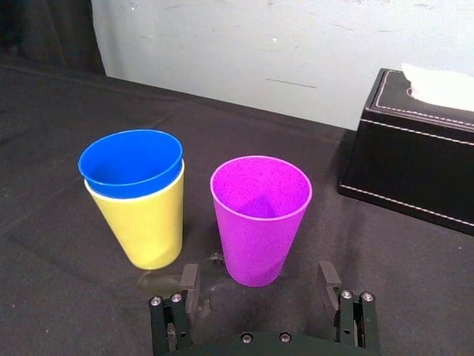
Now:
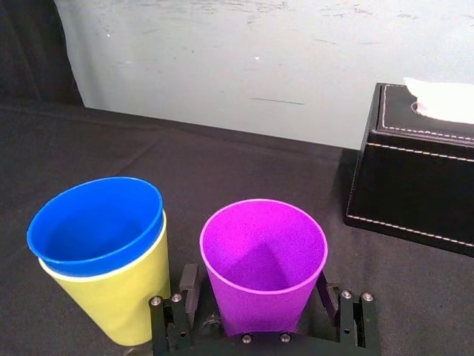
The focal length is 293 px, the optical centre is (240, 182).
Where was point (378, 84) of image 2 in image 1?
[381, 69]
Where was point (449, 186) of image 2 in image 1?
[429, 162]
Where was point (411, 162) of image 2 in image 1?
[397, 138]
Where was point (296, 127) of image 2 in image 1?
[307, 110]
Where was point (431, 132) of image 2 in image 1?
[417, 113]
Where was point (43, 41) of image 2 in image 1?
[71, 10]
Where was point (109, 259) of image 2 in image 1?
[141, 186]
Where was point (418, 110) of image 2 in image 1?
[412, 94]
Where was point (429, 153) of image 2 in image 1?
[414, 131]
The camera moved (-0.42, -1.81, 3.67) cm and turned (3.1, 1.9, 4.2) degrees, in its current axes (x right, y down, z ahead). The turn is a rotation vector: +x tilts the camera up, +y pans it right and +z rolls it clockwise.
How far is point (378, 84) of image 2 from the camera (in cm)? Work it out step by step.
Match in image 1: (381, 69)
Lens distortion: small
Corrected for the turn = (381, 69) rotated by (-3.1, -1.9, -4.2) degrees = (359, 79)
Shift in x = 359 - 378 = -19 px
Pixels from centre = 359 - 240 = 119 px
Depth = (focal length · move right - pixels from centre · move ahead) / shift = (293 · (-0.42) - 119 · 3.67) / (-19) = (-123.06 - 436.73) / (-19) = -559.79 / (-19) = 29.5 cm
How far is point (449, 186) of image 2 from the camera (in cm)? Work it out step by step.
Match in image 1: (429, 162)
Lens distortion: small
Corrected for the turn = (429, 162) rotated by (-3.1, -1.9, -4.2) degrees = (414, 165)
Shift in x = 414 - 449 = -35 px
Pixels from centre = 414 - 240 = 174 px
Depth = (focal length · move right - pixels from centre · move ahead) / shift = (293 · (-0.42) - 174 · 3.67) / (-35) = (-123.06 - 638.58) / (-35) = -761.64 / (-35) = 21.8 cm
